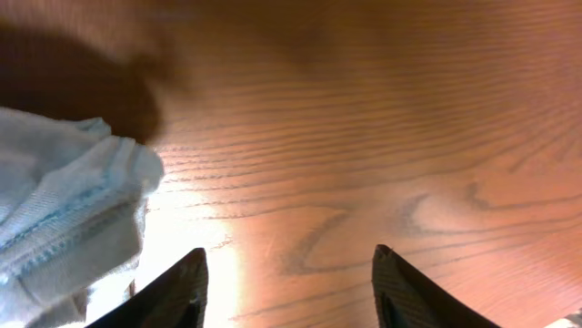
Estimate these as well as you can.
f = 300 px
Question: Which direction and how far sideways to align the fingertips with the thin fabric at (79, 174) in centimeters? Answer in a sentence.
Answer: My estimate is 7.6 cm to the left.

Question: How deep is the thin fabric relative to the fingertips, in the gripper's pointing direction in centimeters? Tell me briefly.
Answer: Still 2.3 cm.

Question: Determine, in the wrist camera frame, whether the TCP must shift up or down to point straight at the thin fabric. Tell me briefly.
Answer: Up.

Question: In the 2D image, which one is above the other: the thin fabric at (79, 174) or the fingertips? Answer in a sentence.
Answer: The thin fabric at (79, 174) appears above the fingertips in the 2D image.

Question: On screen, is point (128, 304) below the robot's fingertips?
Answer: Yes.

